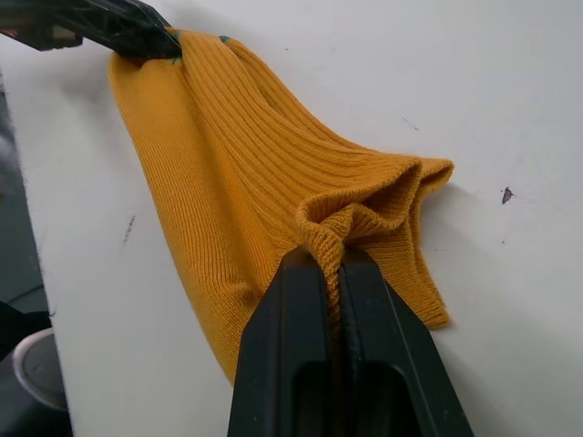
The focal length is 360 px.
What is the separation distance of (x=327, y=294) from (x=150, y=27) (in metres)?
0.183

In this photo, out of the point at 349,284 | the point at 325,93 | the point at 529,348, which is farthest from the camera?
the point at 325,93

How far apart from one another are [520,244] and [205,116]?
130 millimetres

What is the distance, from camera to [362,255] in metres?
0.080

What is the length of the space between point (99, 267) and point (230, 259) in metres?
0.069

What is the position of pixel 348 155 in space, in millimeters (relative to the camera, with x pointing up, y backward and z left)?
(19, -115, -18)

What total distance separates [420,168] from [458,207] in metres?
0.020

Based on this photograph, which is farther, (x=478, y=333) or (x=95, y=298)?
(x=95, y=298)

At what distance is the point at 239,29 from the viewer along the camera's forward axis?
227 millimetres

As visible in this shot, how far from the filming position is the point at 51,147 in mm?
207

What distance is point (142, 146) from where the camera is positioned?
16.1 centimetres

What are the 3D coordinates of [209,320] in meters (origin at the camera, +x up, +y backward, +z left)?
(-0.030, -0.103, 0.024)

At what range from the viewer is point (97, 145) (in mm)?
196

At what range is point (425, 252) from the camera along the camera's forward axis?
0.106 meters

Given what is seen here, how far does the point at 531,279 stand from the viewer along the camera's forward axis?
0.100 meters

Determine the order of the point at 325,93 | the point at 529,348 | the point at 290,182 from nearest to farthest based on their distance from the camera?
the point at 529,348 → the point at 290,182 → the point at 325,93

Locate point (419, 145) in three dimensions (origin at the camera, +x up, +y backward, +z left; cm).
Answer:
(2.6, -13.2, -4.7)

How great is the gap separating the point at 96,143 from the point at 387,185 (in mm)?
169

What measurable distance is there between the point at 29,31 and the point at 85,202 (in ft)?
0.367

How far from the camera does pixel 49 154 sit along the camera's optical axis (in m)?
0.203

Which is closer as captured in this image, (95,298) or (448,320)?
(448,320)

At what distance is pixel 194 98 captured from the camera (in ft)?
0.550
